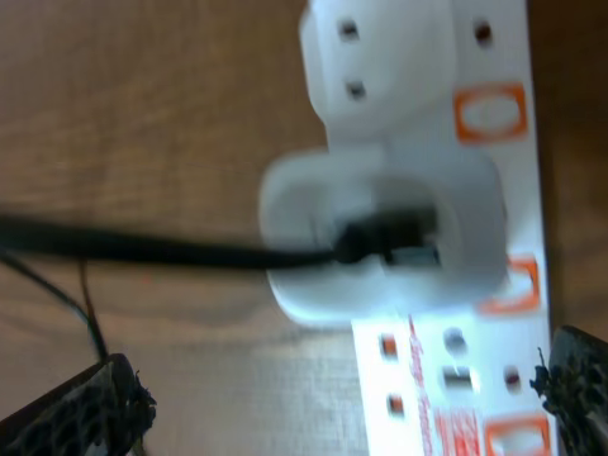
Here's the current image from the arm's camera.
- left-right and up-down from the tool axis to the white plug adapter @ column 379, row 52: Right by 0.6 inches / up by 2.6 inches
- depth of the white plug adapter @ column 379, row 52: 5.1 inches
